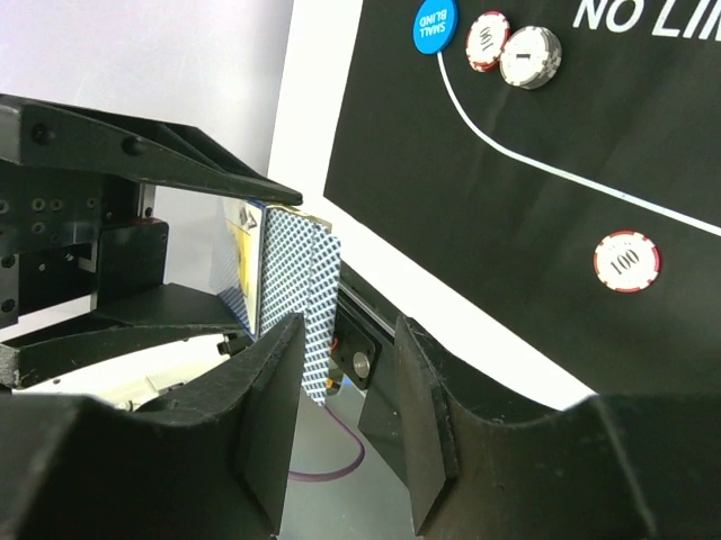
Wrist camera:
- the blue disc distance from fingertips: 13.9 inches
